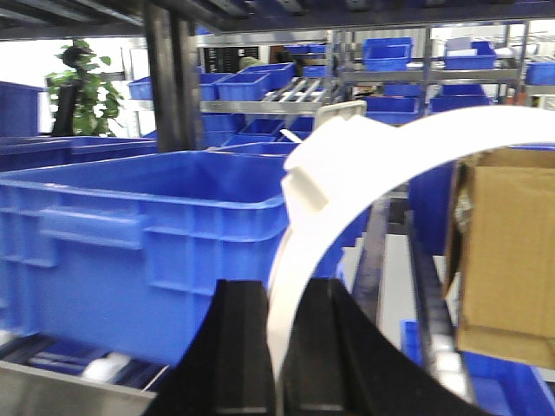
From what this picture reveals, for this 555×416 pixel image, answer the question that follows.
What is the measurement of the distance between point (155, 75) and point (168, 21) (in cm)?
11.9

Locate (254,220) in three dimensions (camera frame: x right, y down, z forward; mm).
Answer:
(-19, 21, 340)

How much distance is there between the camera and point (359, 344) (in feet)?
0.28

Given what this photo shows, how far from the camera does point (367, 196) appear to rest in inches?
3.81

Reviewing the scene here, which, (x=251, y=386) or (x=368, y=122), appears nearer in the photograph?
(x=251, y=386)

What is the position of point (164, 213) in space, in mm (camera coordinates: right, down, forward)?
(-95, 16, 358)

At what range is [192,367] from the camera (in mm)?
82

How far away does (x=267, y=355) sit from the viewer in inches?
3.43

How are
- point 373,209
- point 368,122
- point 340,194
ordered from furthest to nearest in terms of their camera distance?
1. point 373,209
2. point 368,122
3. point 340,194

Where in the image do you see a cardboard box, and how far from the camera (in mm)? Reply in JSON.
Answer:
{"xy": [504, 261], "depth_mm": 379}

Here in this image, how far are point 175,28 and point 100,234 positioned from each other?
68.9 centimetres

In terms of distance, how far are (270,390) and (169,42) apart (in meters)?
0.96

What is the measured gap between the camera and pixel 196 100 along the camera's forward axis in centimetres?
99.2

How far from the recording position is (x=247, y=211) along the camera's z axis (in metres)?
0.34

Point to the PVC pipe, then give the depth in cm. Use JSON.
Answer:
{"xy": [299, 250], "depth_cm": 10.1}

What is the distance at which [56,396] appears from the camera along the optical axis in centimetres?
43.5

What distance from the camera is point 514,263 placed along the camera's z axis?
0.38 m

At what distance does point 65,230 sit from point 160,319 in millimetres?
118
